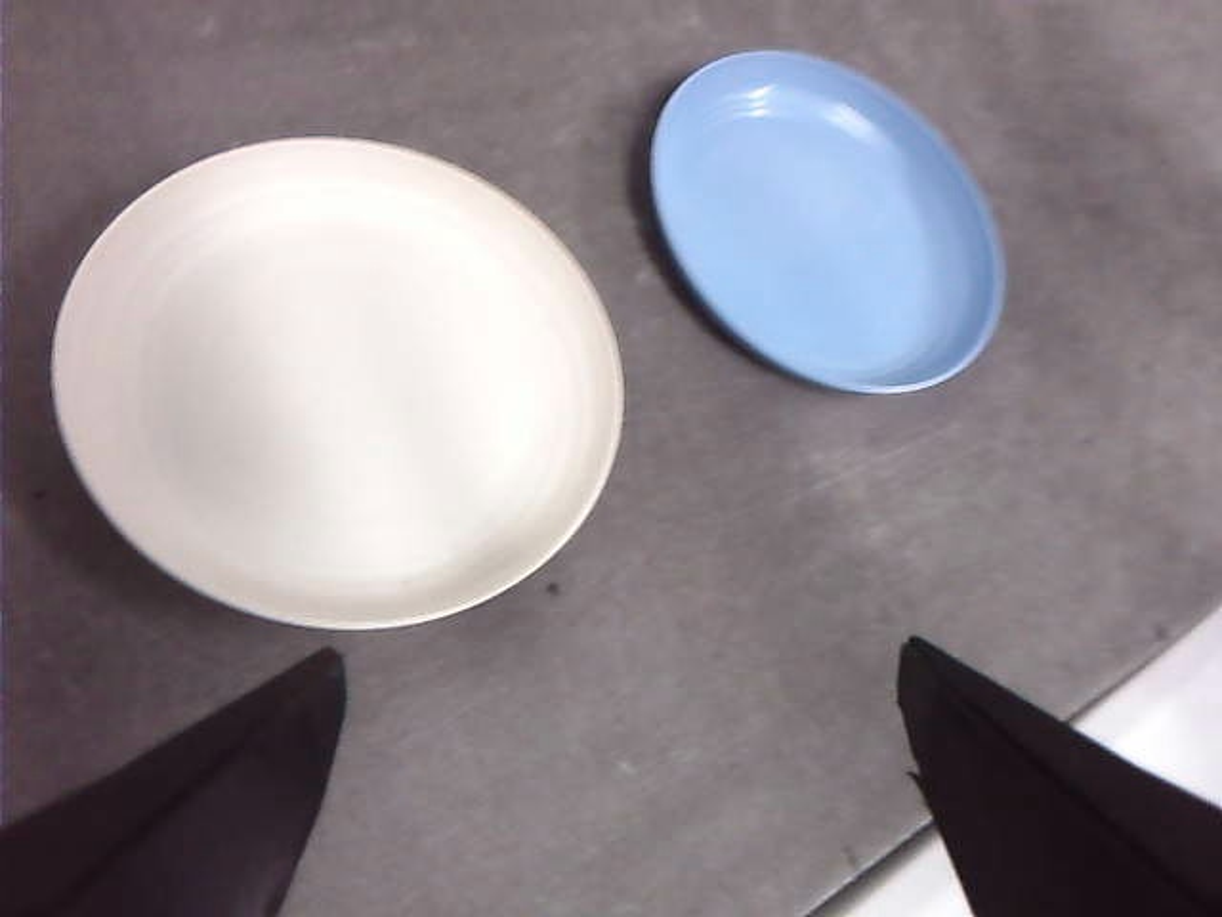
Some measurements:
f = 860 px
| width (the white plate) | 20.6 cm |
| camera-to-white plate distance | 34.6 cm |
